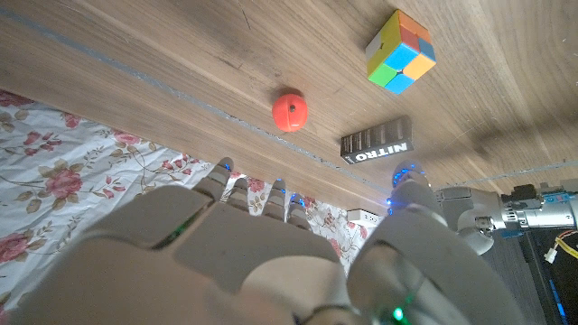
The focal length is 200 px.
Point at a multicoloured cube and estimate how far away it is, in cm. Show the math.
Location: (400, 51)
Edge pixels: (375, 37), (423, 74)
Apparent size = √((423 − 375)² + (74 − 37)²) = 61 px
Actual size ≈ 6.6 cm
Distance = focal length × actual size / apparent size = 200 × 6.6 / 61 = 21.6 cm
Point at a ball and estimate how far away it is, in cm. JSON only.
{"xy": [289, 110], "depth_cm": 31.4}
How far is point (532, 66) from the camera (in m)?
0.254
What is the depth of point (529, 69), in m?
0.256
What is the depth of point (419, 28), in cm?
22.0
